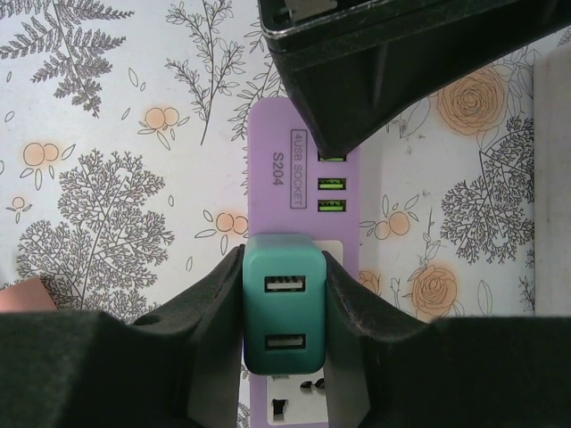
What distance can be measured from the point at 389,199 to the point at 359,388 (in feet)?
0.433

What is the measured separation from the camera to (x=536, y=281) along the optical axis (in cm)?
19.3

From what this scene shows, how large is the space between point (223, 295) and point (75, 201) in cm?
11.9

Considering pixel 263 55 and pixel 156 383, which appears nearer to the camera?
pixel 156 383

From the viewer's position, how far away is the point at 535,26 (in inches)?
3.30

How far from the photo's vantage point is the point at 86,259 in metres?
0.173

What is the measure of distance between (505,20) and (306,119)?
0.060 metres

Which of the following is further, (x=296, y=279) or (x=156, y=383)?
(x=296, y=279)

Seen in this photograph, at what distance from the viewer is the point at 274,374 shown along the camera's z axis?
0.115 meters

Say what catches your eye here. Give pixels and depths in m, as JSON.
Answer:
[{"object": "plug", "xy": [284, 308], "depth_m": 0.115}, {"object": "socket", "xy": [268, 125], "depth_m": 0.152}]

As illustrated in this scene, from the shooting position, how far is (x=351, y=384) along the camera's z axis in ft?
0.251

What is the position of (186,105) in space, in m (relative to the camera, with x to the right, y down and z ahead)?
(-0.050, -0.053, 0.173)

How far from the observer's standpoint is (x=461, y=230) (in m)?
0.192

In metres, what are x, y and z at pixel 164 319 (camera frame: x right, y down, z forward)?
(-0.026, 0.023, 0.075)

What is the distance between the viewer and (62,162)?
6.66 inches

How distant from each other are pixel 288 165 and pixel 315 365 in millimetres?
81

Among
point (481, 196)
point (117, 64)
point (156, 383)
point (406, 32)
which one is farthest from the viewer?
point (481, 196)

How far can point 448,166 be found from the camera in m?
0.189
